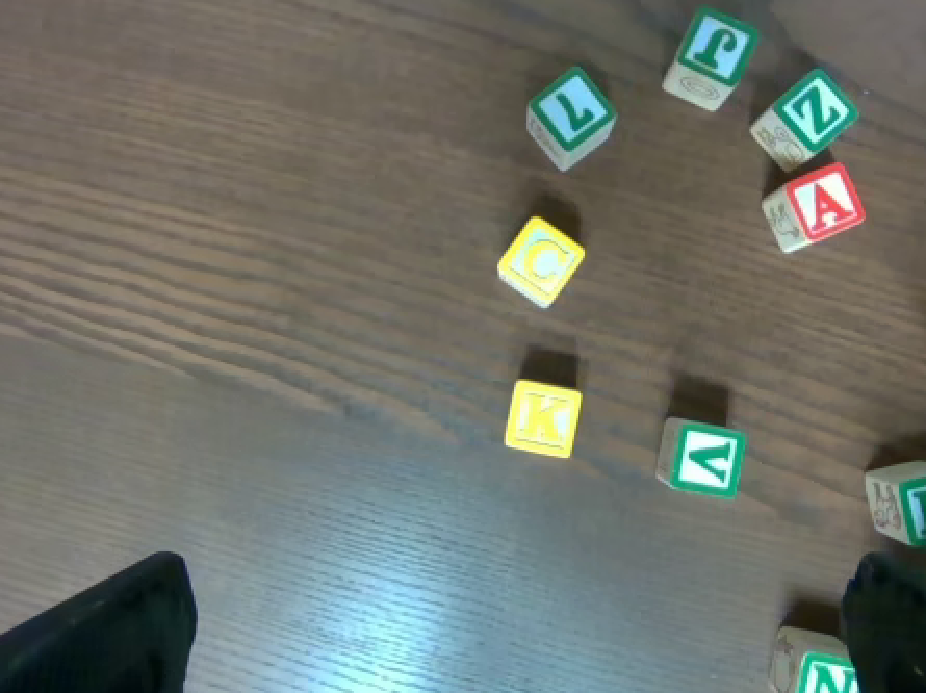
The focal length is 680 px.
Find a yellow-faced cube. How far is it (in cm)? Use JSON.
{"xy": [546, 404], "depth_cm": 30.2}
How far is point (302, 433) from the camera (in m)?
0.332
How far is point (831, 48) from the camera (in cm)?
33.7
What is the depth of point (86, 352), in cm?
33.3
